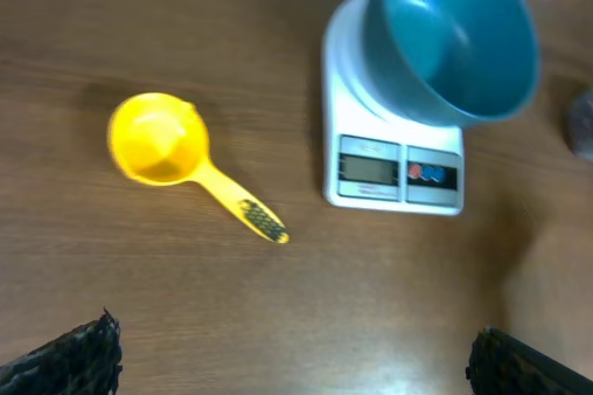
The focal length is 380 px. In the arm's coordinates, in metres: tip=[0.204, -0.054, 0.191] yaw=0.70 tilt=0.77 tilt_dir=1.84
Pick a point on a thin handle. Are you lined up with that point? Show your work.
Thin handle: at (229, 193)
Going straight down, the gripper lands at: (193, 313)
Error right in the image ≈ 0.019 m
Error up in the image ≈ 0.090 m
Image right, in the arm's axes = (cos(yaw), sin(yaw)) = (cos(0.70), sin(0.70)) = (0.765, 0.644)
Image up, in the arm's axes = (-sin(yaw), cos(yaw)) = (-0.644, 0.765)
Move = error right · image right + error up · image up = 0.019 · (0.765, 0.644) + 0.090 · (-0.644, 0.765) = (-0.043, 0.081) m
Goal = tip + move = (0.204, -0.054) + (-0.043, 0.081) = (0.161, 0.027) m
Length of the move = √((-0.043)² + 0.081²) = 0.092 m
Lined up (within 0.02 m)? 0.092 ≥ 0.02, so no
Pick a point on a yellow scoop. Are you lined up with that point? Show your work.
Yellow scoop: at (157, 126)
Going straight down, the gripper lands at: (193, 313)
Error right in the image ≈ -0.038 m
Error up in the image ≈ 0.134 m
Image right, in the arm's axes = (cos(yaw), sin(yaw)) = (cos(0.70), sin(0.70)) = (0.765, 0.644)
Image up, in the arm's axes = (-sin(yaw), cos(yaw)) = (-0.644, 0.765)
Move = error right · image right + error up · image up = -0.038 · (0.765, 0.644) + 0.134 · (-0.644, 0.765) = (-0.115, 0.078) m
Goal = tip + move = (0.204, -0.054) + (-0.115, 0.078) = (0.089, 0.024) m
Length of the move = √((-0.115)² + 0.078²) = 0.139 m
Lined up (within 0.02 m)? 0.139 ≥ 0.02, so no
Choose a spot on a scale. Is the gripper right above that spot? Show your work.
Scale: at (392, 157)
Going straight down, the gripper lands at: (193, 313)
Error right in the image ≈ 0.169 m
Error up in the image ≈ 0.141 m
Image right, in the arm's axes = (cos(yaw), sin(yaw)) = (cos(0.70), sin(0.70)) = (0.765, 0.644)
Image up, in the arm's axes = (-sin(yaw), cos(yaw)) = (-0.644, 0.765)
Move = error right · image right + error up · image up = 0.169 · (0.765, 0.644) + 0.141 · (-0.644, 0.765) = (0.038, 0.217) m
Goal = tip + move = (0.204, -0.054) + (0.038, 0.217) = (0.242, 0.163) m
Length of the move = √(0.038² + 0.217²) = 0.220 m
Lined up (within 0.02 m)? 0.220 ≥ 0.02, so no
